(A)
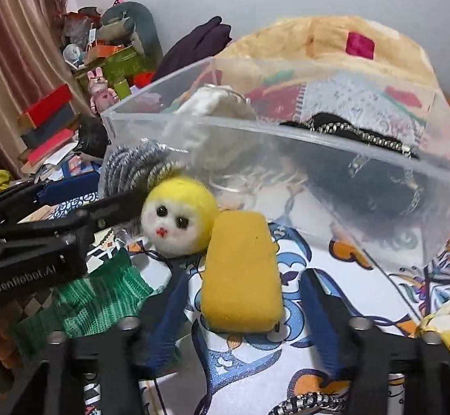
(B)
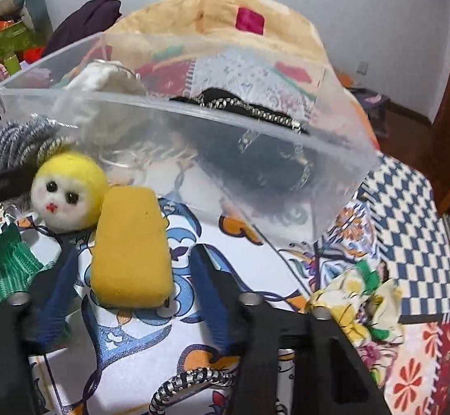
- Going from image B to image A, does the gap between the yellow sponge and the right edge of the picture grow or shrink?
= shrink
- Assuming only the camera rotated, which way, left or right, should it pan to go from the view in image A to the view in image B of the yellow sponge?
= right
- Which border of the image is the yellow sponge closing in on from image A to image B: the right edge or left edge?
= left edge
